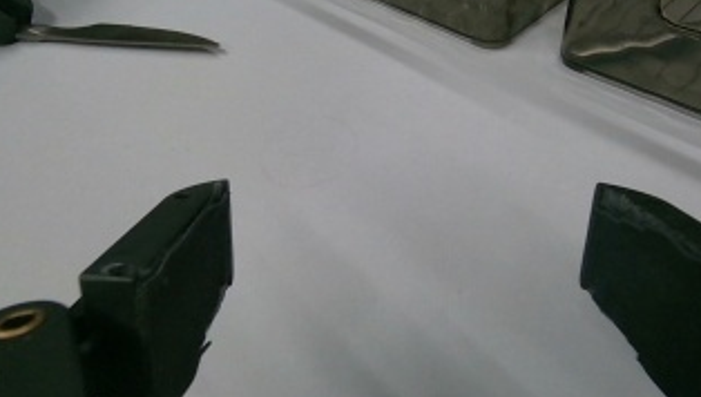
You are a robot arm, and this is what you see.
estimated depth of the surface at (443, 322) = 14 centimetres.
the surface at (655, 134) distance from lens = 17 centimetres.
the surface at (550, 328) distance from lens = 13 centimetres.
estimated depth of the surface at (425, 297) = 14 centimetres.
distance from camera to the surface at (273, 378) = 14 centimetres.
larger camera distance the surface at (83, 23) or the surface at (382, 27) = The surface at (83, 23).
